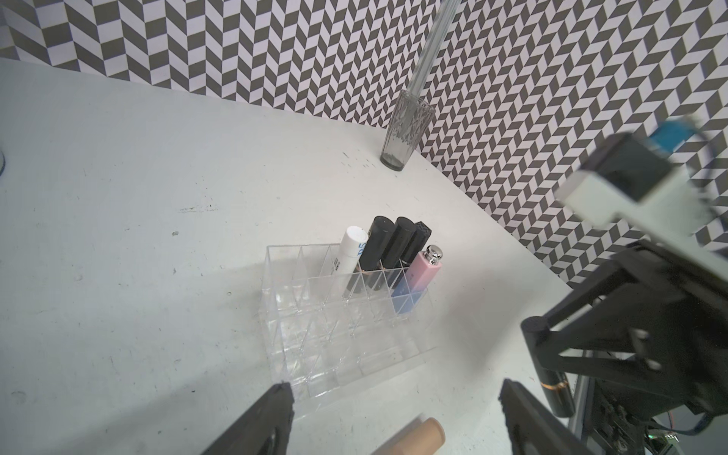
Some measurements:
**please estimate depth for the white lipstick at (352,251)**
216 mm

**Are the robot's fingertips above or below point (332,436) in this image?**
above

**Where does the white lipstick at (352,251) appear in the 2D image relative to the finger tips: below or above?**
above

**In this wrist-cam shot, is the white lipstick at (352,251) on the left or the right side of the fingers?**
left

